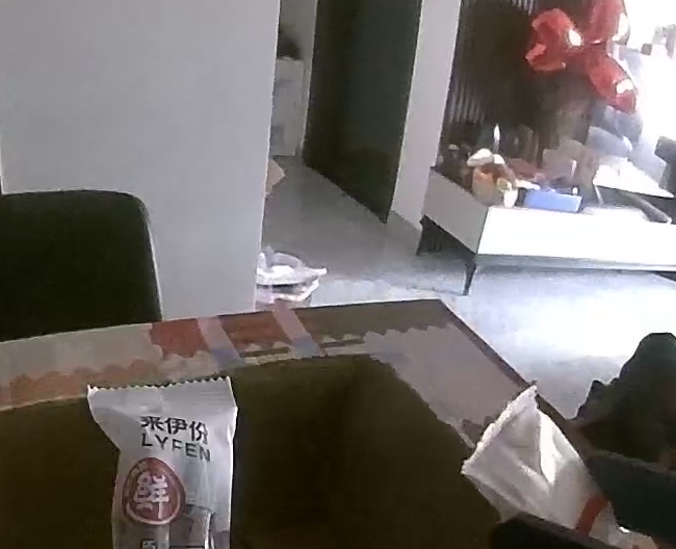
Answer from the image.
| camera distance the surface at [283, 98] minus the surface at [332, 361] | 321 centimeters |
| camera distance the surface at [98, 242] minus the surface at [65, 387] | 13 centimeters |
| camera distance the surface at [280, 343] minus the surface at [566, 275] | -230 centimeters |
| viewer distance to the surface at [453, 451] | 31 centimeters |
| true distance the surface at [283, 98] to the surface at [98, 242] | 308 centimeters |
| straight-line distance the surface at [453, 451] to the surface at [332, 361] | 9 centimeters |
